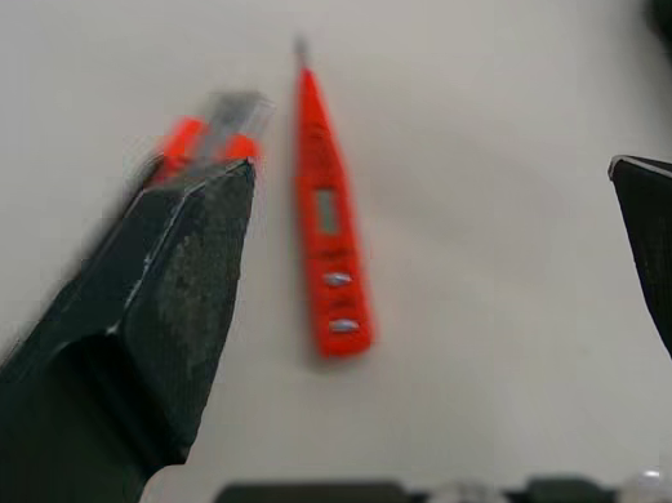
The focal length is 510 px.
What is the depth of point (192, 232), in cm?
6.9
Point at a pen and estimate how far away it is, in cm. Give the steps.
Pixel: (326, 237)
Edge pixels: (295, 202), (351, 194)
Size in the image = √((351 - 295)² + (202 - 194)²) = 57 px
Real size ≈ 2.2 cm
Distance = focal length × real size / size in the image = 510 × 2.2 / 57 = 19.7 cm
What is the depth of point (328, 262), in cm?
18.6
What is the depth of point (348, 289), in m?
0.181
